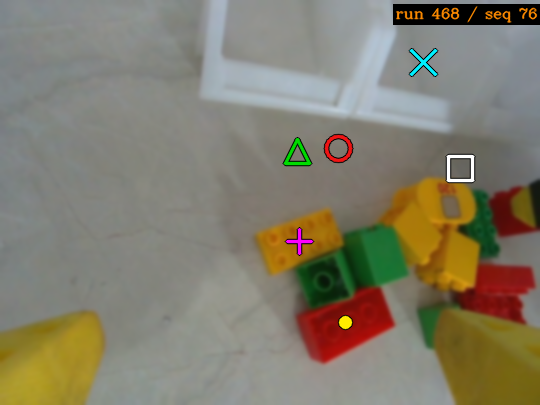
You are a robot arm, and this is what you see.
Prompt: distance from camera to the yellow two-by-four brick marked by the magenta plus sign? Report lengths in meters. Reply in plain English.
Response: It's roughly 0.243 m from the lens.

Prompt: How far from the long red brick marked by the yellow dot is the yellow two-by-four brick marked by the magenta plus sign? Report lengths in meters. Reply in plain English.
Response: They're about 0.064 m apart.

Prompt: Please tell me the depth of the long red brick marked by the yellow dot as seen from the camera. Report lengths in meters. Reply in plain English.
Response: I'd estimate 0.226 m.

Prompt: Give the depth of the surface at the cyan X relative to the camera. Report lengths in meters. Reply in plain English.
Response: Looks like 0.339 m.

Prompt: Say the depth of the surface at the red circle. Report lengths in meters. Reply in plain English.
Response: About 0.291 m from the camera.

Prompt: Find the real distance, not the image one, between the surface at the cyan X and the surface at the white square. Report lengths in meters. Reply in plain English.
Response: ~0.116 m

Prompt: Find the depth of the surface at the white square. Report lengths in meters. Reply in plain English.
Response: 0.335 m.

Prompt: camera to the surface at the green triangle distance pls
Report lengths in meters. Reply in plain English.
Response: The camera is 0.275 m from the surface at the green triangle.

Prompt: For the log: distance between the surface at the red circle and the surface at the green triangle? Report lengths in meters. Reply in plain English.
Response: Close to 0.041 m.

